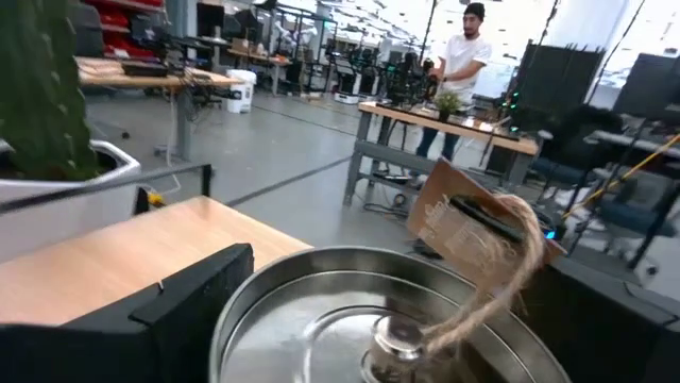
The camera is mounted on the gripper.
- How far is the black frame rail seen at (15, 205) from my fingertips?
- 21.1 cm
